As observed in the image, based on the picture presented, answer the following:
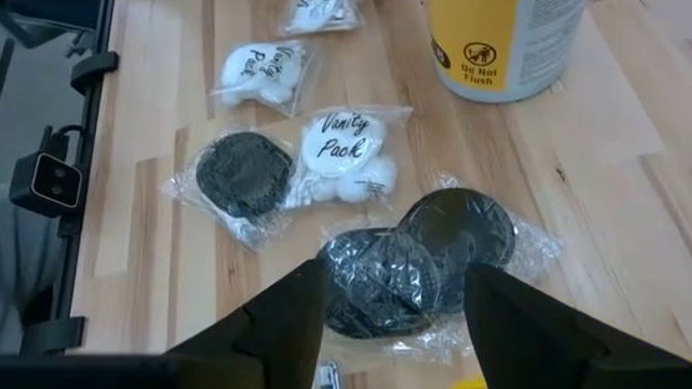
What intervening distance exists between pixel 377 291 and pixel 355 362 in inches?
2.14

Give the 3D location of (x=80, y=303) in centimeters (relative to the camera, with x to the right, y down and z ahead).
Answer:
(-23.2, 9.6, 35.5)

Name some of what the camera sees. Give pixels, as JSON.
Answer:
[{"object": "clear bag", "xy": [414, 262]}]

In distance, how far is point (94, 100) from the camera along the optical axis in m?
0.463

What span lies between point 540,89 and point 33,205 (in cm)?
44.5

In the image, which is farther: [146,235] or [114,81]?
[114,81]

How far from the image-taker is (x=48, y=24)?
119.1cm

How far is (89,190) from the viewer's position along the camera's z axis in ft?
1.338

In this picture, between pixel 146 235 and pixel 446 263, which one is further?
pixel 146 235

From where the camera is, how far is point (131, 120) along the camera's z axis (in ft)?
1.418

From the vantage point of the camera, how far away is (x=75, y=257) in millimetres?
377

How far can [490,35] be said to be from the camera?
26.6 centimetres

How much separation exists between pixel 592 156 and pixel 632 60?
0.307ft

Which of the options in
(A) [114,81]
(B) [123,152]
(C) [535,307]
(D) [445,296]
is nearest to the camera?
(C) [535,307]

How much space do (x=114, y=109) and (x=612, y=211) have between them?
0.482 meters

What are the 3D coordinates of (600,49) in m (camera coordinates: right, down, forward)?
(0.208, -0.119, 0.325)

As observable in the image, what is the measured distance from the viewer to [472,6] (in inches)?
9.94

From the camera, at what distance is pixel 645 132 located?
289mm
